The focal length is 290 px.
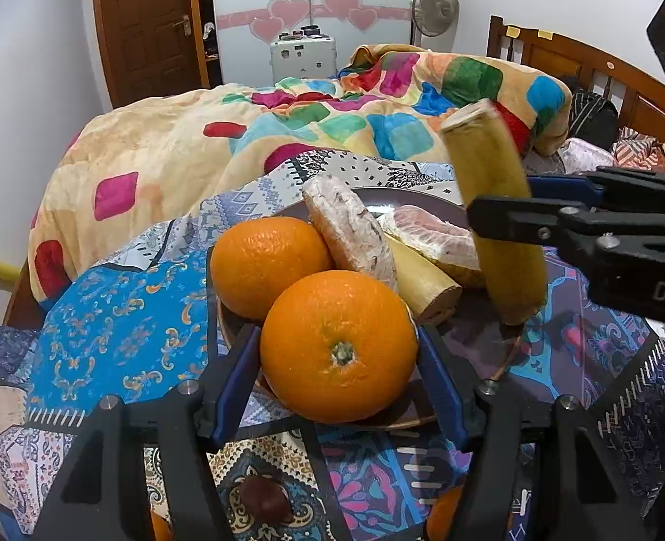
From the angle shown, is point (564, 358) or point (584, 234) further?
point (564, 358)

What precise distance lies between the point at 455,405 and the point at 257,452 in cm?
10.5

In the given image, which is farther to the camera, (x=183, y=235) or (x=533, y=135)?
(x=533, y=135)

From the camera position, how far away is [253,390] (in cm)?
14.6

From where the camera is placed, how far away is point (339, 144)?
0.44 m

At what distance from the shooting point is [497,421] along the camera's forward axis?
2.31 inches

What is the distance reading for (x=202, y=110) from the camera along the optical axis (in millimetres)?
575

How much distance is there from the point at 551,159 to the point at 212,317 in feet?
2.61

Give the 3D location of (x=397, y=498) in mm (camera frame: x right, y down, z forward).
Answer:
(29, 106, 103)

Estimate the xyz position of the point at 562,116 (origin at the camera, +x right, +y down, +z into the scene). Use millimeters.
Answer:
(524, -343, 441)

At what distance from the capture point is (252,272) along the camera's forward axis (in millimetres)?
133

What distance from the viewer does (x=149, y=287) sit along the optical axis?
0.642 ft

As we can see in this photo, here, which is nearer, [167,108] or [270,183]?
[270,183]

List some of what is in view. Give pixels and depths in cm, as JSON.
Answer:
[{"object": "orange", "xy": [339, 345], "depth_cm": 9.7}]

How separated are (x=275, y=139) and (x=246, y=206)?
10.5cm

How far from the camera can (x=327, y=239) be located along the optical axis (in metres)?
0.15

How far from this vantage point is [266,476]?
0.11 m

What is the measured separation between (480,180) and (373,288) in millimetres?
65
